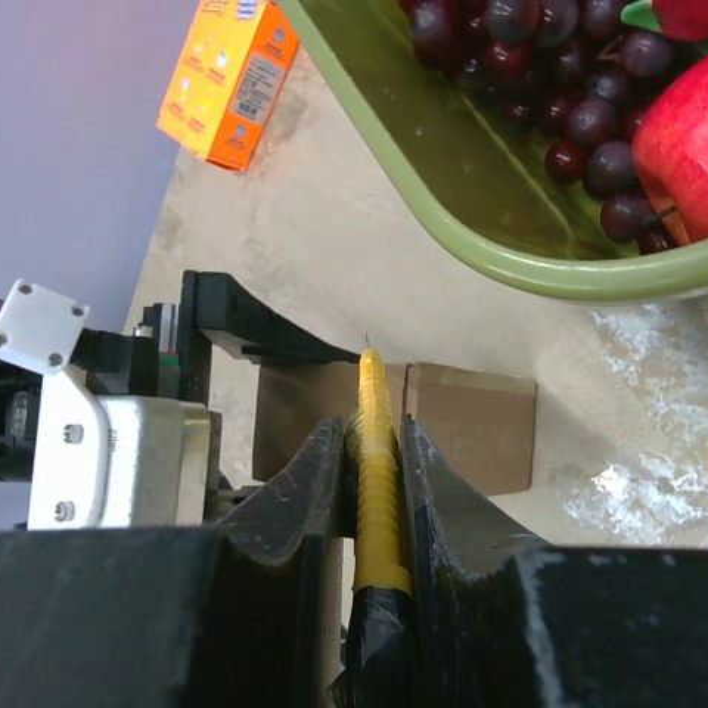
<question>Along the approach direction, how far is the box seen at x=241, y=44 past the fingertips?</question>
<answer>around 40.7 cm</answer>
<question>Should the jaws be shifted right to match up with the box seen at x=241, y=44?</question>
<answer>no</answer>
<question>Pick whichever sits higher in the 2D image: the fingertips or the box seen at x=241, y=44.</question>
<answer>the box seen at x=241, y=44</answer>
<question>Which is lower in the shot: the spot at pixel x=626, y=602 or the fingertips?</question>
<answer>the spot at pixel x=626, y=602</answer>
